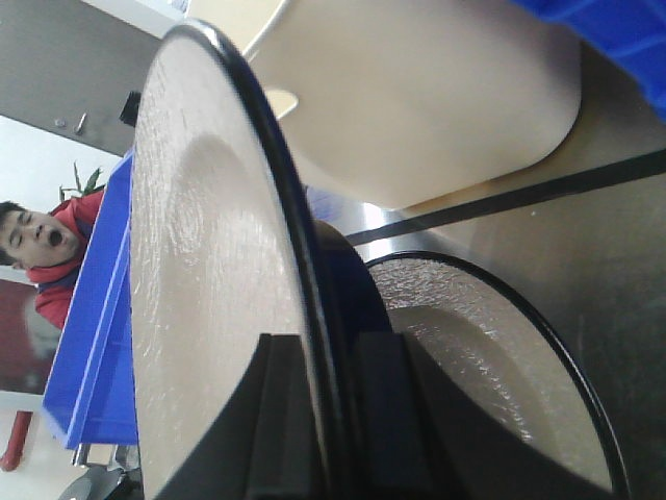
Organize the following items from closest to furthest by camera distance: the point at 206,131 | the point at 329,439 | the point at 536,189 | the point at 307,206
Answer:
the point at 329,439, the point at 307,206, the point at 206,131, the point at 536,189

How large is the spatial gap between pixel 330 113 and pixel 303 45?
2.40 inches

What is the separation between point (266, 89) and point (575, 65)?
196 mm

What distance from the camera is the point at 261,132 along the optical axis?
111mm

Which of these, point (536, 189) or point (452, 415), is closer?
point (452, 415)

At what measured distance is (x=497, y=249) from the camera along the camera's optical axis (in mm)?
358

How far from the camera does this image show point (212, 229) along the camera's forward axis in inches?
7.95

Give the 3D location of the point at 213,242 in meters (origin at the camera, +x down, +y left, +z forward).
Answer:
(0.003, 0.048, 0.203)

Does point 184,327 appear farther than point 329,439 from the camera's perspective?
Yes

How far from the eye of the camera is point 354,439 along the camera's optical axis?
81 millimetres

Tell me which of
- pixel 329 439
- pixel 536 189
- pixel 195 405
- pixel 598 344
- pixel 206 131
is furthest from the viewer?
pixel 536 189

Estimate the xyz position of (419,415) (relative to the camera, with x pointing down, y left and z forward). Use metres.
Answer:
(0.030, -0.014, 0.088)

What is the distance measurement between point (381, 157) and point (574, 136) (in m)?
0.128

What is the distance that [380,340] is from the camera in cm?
10.8

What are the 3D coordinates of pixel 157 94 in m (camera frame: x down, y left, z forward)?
(-0.053, 0.067, 0.195)

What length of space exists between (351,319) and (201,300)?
109 mm

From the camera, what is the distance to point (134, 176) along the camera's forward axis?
25.0cm

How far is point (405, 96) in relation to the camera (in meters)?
0.296

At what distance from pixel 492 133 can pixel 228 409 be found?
287 mm

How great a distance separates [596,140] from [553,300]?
109mm

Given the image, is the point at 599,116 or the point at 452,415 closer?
the point at 452,415

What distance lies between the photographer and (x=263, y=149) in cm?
11.0

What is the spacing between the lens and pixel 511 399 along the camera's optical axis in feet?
0.904
